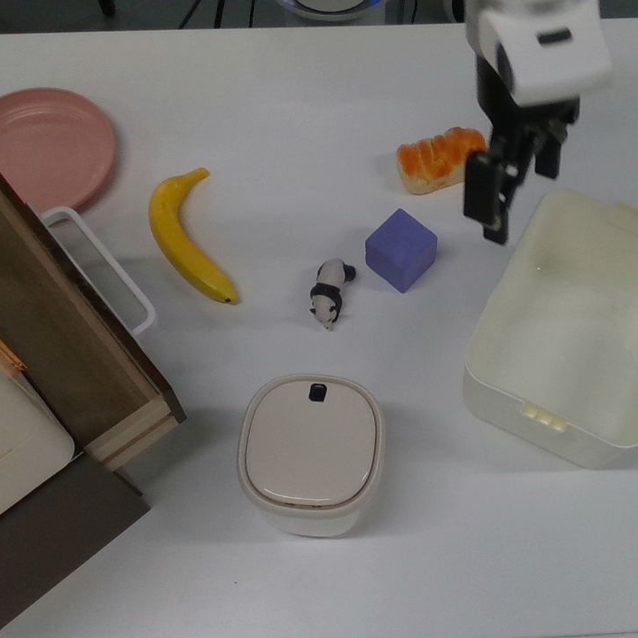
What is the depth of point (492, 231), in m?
0.654
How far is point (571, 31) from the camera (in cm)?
50.3
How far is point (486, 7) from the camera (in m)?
0.514
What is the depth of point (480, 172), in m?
0.591
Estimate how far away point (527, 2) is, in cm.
50.2
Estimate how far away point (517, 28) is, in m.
0.505
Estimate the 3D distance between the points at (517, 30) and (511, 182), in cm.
14.1
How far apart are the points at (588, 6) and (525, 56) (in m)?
0.057
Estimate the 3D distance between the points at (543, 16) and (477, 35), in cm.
5.2
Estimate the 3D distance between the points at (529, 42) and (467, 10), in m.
0.062
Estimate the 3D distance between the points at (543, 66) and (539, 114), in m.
0.082
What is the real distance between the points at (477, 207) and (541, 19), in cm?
16.0
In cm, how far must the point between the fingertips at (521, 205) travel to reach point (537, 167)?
4.5
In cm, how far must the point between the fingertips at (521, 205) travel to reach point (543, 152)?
5.0
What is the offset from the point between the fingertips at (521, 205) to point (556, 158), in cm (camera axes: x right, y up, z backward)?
3.1, 4.1, 0.3
